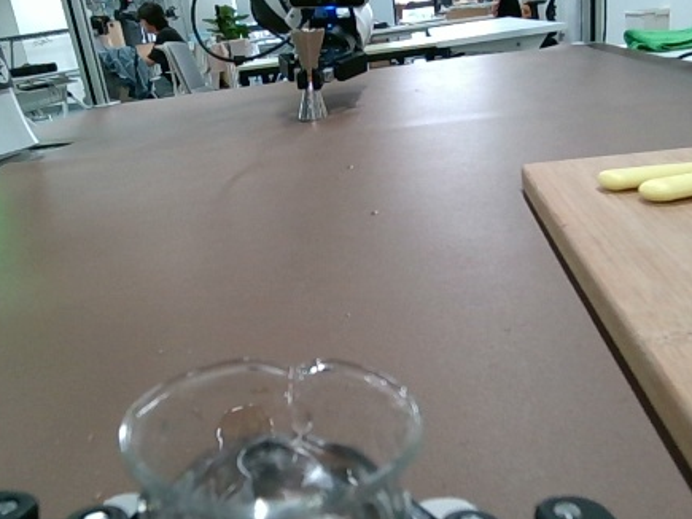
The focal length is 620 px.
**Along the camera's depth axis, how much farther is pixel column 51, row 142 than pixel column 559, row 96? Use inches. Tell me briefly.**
Roughly 8 inches farther from the camera.

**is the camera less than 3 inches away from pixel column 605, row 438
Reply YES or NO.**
NO.

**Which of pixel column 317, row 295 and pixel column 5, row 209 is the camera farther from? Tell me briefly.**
Pixel column 5, row 209, it's more distant.

